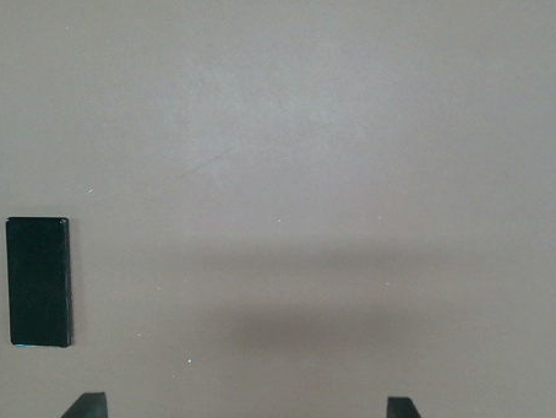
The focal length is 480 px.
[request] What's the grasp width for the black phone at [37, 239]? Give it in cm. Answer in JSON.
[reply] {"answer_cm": 7.4}
